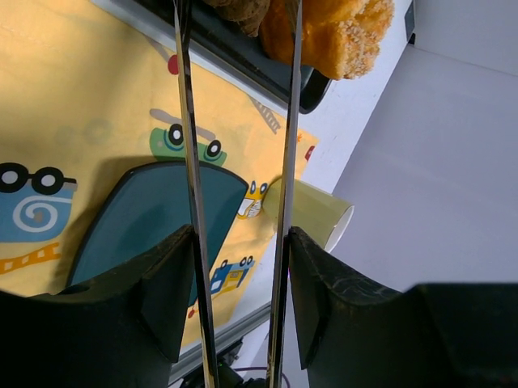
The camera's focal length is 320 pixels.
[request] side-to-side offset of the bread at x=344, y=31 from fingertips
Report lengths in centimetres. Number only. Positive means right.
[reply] 7.6
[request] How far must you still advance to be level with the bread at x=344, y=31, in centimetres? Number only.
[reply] 17.8
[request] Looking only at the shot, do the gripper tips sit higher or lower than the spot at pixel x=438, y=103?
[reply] lower
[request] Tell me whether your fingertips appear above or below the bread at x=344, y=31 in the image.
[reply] below
